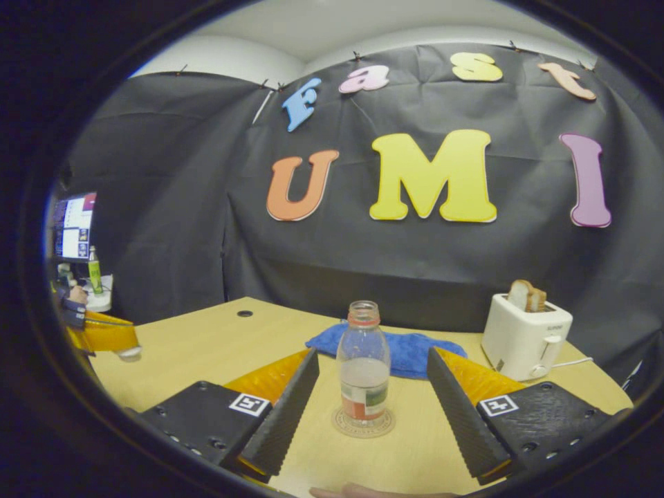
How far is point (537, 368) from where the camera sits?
22.7 centimetres

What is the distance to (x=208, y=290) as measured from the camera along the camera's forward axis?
94.5 cm

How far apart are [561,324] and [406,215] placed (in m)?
0.514

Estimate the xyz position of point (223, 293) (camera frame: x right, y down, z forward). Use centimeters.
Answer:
(-54.1, 22.7, 100.5)

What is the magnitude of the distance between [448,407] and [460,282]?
0.554 m

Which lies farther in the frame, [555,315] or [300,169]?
[300,169]

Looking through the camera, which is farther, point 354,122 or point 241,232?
point 241,232

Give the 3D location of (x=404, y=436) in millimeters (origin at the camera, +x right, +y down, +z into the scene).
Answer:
(84, 290, 197)

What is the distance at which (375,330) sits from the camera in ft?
0.704

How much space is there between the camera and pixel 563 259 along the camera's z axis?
370mm

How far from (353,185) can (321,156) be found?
206 millimetres

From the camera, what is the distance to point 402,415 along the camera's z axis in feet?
0.806

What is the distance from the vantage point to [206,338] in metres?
0.512

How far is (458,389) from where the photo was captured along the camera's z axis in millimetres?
71

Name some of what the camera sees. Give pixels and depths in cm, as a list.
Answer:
- cloth [409,353]: 40.3 cm
- coaster [364,425]: 22.3 cm
- toaster [526,339]: 25.3 cm
- bottle [364,373]: 20.1 cm
- table [208,346]: 47.3 cm

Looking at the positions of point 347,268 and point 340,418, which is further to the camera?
point 347,268

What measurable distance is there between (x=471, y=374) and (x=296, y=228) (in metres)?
0.765

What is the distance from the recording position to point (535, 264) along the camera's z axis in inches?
16.66
